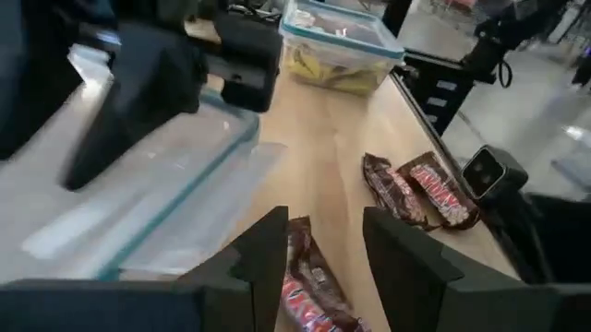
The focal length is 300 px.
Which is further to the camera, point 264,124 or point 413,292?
point 264,124

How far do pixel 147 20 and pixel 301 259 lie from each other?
0.16m

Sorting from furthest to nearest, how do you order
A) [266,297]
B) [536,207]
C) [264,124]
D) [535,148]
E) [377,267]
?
[535,148]
[264,124]
[536,207]
[377,267]
[266,297]

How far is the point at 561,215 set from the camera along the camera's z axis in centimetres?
25.9

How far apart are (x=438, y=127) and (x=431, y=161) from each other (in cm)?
51.3

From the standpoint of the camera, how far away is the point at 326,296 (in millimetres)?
170

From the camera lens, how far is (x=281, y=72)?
0.47 meters

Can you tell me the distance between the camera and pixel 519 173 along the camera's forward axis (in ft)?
0.90

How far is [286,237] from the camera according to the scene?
0.09m

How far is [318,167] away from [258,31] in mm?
163

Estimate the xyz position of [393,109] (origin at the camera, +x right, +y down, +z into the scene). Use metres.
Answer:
(0.143, -0.090, 0.446)

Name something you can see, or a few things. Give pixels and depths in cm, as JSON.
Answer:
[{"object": "dark brown mini bar", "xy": [309, 286], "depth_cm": 17.2}]

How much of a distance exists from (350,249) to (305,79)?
0.980 ft

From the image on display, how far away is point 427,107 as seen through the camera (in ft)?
2.36

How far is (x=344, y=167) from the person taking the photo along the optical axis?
31.0cm

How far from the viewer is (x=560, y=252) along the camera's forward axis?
0.797 feet

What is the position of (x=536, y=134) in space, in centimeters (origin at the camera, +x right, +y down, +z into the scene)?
(188.2, -27.7, 233.6)

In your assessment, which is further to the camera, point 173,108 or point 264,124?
point 264,124
